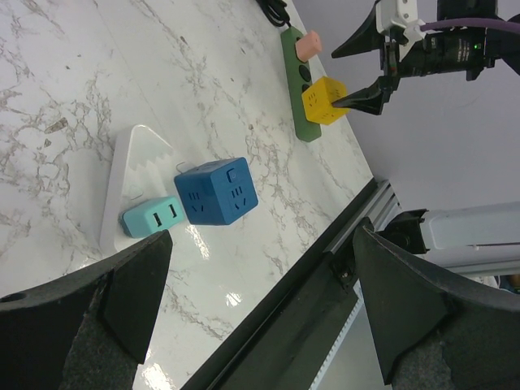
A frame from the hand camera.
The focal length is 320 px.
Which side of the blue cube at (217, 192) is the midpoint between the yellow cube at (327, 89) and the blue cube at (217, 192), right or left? right
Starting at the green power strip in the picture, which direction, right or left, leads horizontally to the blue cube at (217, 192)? left
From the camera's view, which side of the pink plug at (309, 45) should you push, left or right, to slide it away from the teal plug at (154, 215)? left
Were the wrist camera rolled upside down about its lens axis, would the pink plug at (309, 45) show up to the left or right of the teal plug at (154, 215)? left
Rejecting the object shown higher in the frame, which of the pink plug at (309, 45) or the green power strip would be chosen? the green power strip
